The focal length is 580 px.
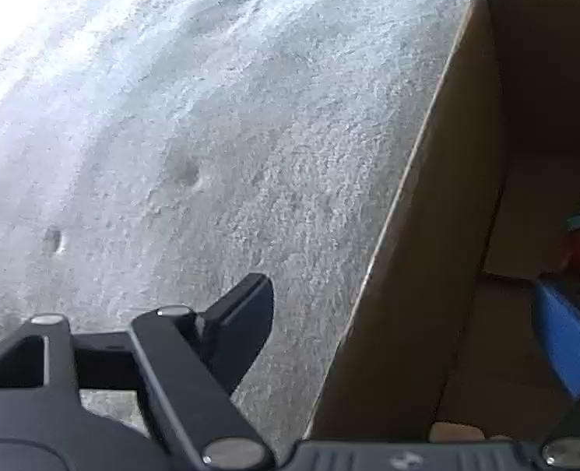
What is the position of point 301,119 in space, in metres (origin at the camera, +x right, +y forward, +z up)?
(0.006, 0.312, 0.063)

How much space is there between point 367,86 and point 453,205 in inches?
6.09

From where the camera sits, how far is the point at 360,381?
0.13m

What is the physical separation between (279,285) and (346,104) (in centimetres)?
11.3

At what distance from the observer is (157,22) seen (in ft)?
1.52

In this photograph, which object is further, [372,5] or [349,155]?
[372,5]

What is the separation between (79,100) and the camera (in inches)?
16.79

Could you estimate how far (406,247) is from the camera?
143 mm

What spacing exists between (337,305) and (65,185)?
218 millimetres

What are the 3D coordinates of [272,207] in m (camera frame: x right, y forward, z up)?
(-0.008, 0.281, 0.013)

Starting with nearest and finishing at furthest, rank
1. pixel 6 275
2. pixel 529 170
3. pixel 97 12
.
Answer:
pixel 529 170
pixel 6 275
pixel 97 12

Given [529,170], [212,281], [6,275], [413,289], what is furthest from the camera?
[6,275]

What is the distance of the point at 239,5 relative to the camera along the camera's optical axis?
1.426 ft

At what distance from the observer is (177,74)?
15.36 inches

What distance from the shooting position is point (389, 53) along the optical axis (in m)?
0.32

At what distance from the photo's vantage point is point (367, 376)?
134 mm

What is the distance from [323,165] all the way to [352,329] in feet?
0.54

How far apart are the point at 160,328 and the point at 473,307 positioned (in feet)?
0.46

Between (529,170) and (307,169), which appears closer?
(529,170)

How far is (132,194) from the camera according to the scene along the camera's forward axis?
327 millimetres

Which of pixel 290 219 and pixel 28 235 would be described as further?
pixel 28 235

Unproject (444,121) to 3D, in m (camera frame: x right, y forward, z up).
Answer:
(0.045, 0.161, 0.033)
